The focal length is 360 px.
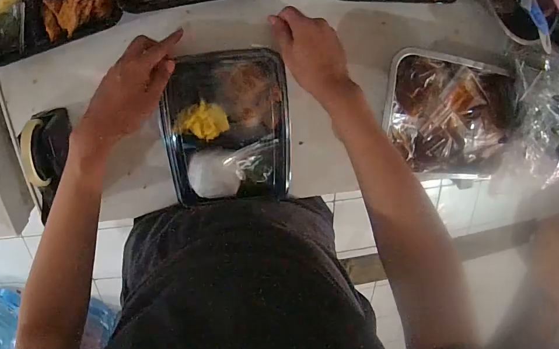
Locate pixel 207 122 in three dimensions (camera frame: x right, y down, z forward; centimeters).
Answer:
(-9.8, -7.4, 49.1)

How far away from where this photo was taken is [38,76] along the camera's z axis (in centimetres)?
43.2

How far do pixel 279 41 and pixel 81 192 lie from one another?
0.304 m

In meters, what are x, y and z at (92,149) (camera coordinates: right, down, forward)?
(-0.201, -0.030, 0.353)

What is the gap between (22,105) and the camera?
17.23 inches

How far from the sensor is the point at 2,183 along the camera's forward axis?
1.628 feet

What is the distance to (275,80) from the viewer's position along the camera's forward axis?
47.1 cm

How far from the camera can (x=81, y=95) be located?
1.514ft

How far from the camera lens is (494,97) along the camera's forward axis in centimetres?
54.3

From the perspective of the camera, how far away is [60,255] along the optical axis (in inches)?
12.75

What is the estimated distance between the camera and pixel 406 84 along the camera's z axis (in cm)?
51.2

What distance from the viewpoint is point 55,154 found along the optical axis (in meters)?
0.418

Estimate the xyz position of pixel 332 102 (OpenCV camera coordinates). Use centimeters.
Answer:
(6.5, -8.3, 41.5)
